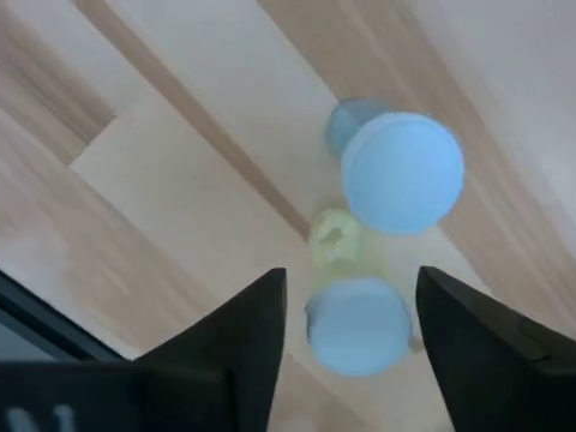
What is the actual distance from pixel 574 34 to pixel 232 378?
0.15m

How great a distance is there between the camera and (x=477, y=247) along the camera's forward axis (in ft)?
0.52

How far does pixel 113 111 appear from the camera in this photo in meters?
0.14

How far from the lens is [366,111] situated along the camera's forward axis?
0.13 meters

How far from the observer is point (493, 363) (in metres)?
0.07

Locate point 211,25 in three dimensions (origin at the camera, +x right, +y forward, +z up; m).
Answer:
(-0.025, 0.128, 0.062)

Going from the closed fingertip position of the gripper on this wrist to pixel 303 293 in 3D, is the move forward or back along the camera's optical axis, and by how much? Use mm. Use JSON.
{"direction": "forward", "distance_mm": 59}

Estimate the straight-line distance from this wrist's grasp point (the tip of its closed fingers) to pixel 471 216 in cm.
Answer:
7.4

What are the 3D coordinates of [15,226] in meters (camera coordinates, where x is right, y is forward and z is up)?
(-0.106, 0.157, -0.004)

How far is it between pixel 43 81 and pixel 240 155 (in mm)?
70

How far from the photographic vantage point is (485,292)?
0.543ft

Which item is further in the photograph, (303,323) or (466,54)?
(303,323)

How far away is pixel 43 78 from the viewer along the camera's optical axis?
136mm

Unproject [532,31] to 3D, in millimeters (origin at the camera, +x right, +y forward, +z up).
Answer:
(83, 126, 63)

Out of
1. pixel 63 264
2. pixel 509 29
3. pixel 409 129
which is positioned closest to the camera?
pixel 409 129

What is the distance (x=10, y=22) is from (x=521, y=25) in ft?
0.55

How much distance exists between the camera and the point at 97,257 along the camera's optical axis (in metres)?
0.16

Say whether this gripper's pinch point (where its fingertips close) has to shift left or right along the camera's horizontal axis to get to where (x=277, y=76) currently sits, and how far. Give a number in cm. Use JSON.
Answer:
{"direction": "left", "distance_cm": 2.2}

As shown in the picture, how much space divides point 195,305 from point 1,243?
3.10 inches

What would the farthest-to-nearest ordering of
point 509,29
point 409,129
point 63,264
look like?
point 63,264
point 509,29
point 409,129

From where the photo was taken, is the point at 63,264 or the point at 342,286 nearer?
the point at 342,286

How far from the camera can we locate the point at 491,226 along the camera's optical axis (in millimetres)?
154

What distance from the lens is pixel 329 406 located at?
0.19 metres

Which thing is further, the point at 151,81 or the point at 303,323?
the point at 303,323

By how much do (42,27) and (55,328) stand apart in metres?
0.12

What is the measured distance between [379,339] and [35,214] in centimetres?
13.7

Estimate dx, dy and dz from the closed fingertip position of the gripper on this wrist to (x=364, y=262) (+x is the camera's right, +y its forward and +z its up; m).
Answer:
(0.014, 0.053, 0.000)
